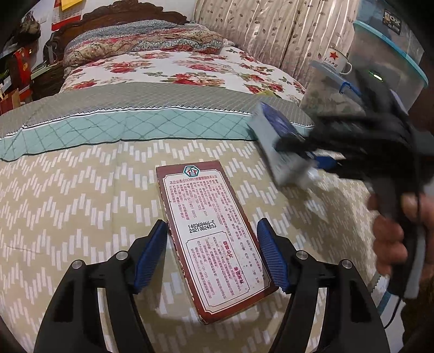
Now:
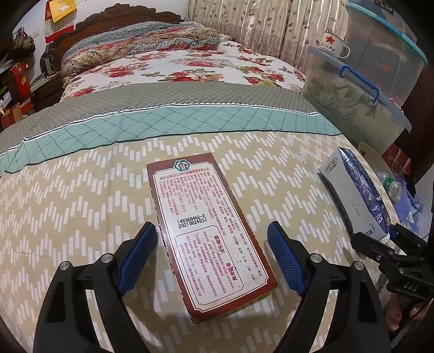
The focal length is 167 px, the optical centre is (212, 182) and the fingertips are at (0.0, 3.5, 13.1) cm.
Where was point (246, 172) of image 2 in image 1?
[248, 181]
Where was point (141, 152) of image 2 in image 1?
[147, 153]
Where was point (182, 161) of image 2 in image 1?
[191, 167]
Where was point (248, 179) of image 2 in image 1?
[250, 188]
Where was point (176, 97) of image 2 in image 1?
[181, 100]
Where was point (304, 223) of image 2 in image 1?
[300, 232]
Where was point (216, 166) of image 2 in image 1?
[224, 174]
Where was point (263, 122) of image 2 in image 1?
[264, 132]
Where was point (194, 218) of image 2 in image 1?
[204, 224]
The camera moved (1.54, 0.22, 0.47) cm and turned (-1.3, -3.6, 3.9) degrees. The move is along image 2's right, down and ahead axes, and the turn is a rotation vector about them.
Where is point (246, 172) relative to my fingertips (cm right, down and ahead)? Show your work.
Match in image 1: (248, 181)
Lens distortion: small
With the camera's turn undone = (248, 181) rotated by (1.3, 3.6, -3.9) degrees = (259, 174)
Parallax in x = 259 - 246 = 13 px
Pixels from centre = 259 - 212 = 47 px
Depth = (focal length * move right - pixels from centre * move ahead) / parallax = (167 * 1.54 - 47 * 0.47) / 13 = (257.18 - 22.09) / 13 = 235.09 / 13 = 18.1 cm
Right of the camera = (x - centre x) * depth / focal length = (246 - 212) * 18.1 / 167 = 3.7 cm
Down from the camera = (y - centre y) * depth / focal length = (172 - 182) * 18.1 / 167 = -1.1 cm
Offset = (right, down, depth) - fingertips = (3.7, -1.1, 18.1) - (0.0, 3.5, 13.1) = (3.7, -4.6, 5.0) cm
Is that point where the fingertips would close? no
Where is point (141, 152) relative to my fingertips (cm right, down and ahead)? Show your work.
Match in image 1: (147, 153)
Lens distortion: small
With the camera's turn undone = (147, 153) rotated by (1.3, 3.6, -3.9) degrees = (157, 154)
Parallax in x = 157 - 141 = 16 px
Pixels from centre = 157 - 212 = -55 px
Depth = (focal length * move right - pixels from centre * move ahead) / parallax = (167 * 1.54 - (-55) * 0.47) / 16 = (257.18 - (-25.85)) / 16 = 283.03 / 16 = 17.7 cm
Right of the camera ≈ -8.1 cm
Down from the camera ≈ -3.4 cm
Offset = (right, down, depth) - fingertips = (-8.1, -3.4, 17.7) - (0.0, 3.5, 13.1) = (-8.1, -6.9, 4.6) cm
Is that point where the fingertips would close? no
